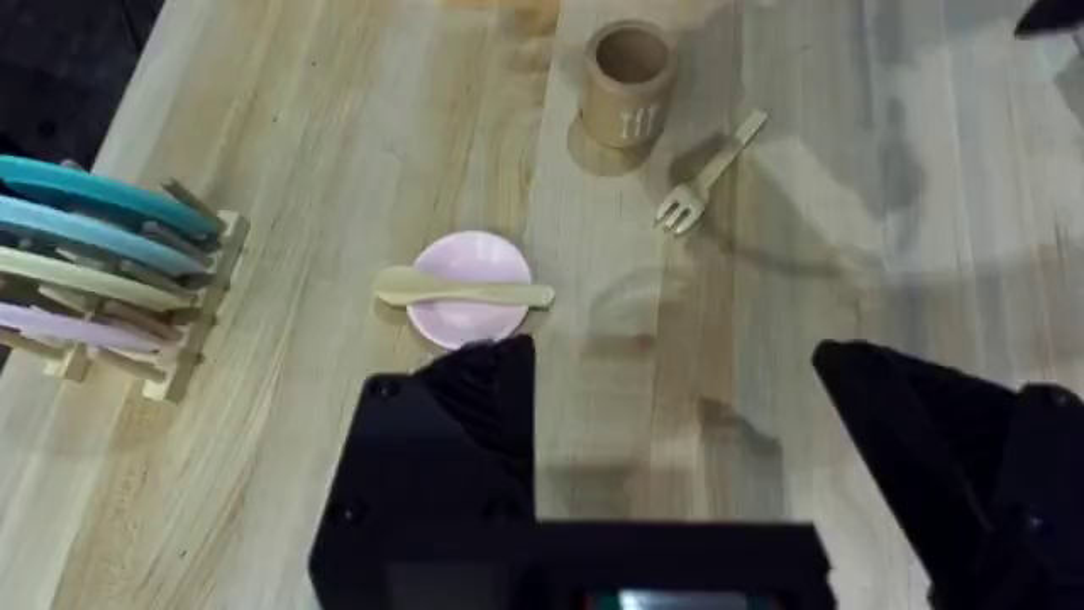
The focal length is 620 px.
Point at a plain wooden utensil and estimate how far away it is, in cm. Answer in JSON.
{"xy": [466, 292], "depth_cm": 37.8}
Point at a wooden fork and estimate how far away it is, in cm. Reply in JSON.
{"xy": [708, 173], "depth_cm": 41.2}
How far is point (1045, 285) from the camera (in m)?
0.38
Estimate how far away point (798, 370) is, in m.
0.37
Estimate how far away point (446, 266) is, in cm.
39.2
